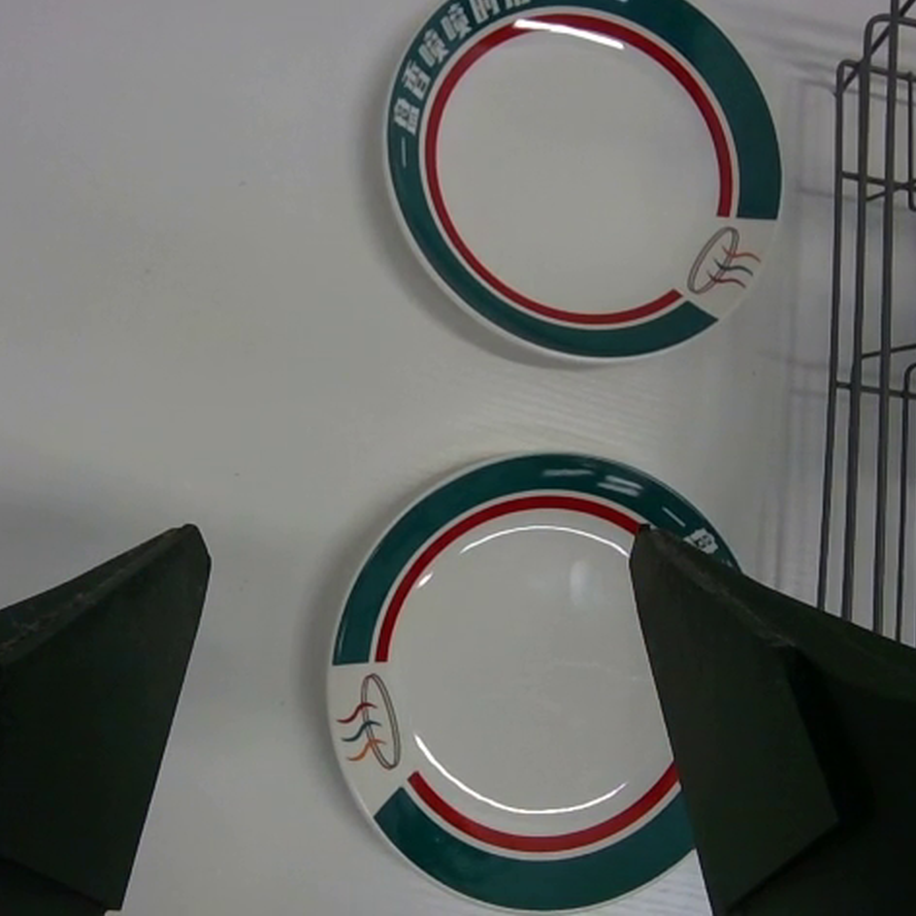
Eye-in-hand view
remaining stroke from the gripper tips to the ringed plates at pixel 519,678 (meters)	0.060
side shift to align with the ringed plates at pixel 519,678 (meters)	right: 0.039
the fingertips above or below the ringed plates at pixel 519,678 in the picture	above
